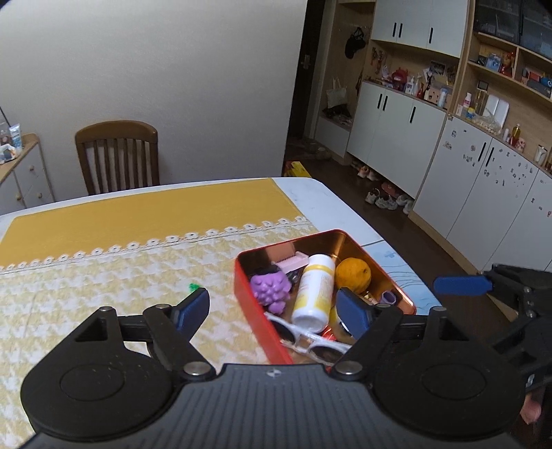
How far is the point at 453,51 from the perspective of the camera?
3.950 ft

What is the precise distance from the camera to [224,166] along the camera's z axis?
1.33 metres

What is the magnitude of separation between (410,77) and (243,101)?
6.196 ft

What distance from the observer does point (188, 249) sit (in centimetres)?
41.0

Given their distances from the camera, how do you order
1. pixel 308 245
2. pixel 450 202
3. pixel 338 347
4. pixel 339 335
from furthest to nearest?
pixel 450 202 > pixel 308 245 > pixel 339 335 > pixel 338 347

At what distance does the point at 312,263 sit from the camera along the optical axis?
1.158 feet

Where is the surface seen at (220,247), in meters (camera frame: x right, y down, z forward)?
(-0.087, 0.030, 0.424)

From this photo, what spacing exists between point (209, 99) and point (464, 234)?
74.89 inches

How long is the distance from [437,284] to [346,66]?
3196mm

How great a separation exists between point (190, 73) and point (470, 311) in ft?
6.87

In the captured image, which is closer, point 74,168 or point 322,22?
point 74,168

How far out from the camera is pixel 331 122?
9.021 feet

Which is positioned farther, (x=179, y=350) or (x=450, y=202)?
(x=450, y=202)

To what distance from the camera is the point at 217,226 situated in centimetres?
46.4

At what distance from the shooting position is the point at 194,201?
517 mm

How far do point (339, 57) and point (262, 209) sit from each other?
2931 mm

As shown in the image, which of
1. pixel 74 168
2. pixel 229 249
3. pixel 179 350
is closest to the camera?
pixel 179 350

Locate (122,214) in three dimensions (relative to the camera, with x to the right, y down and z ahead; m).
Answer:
(-0.301, -0.030, 0.454)

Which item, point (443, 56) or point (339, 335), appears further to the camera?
point (443, 56)

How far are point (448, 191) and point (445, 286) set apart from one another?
187.8cm

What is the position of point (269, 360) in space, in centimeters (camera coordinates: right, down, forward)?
(-0.4, 15.4, 27.7)

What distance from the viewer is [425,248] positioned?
173.8 cm

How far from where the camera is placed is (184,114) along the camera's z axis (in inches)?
41.93
